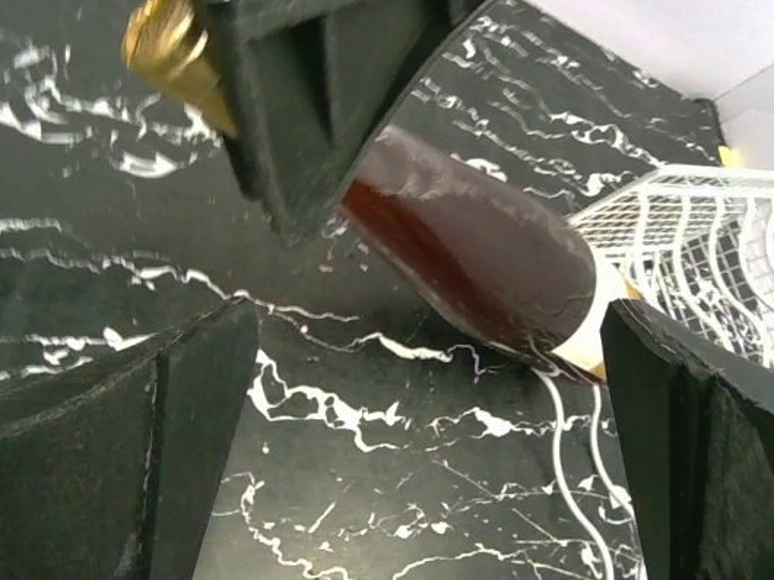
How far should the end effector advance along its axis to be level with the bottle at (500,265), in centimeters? I'd say 7.8 centimeters.
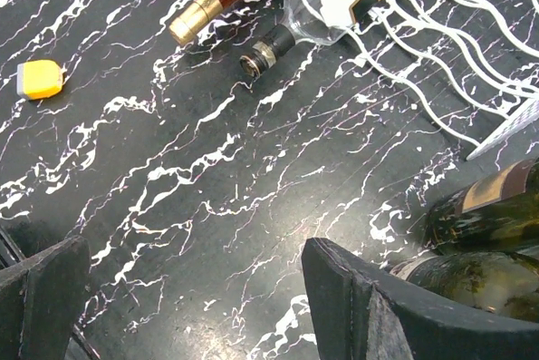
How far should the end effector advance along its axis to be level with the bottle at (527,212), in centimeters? I'd say 6.5 centimeters.
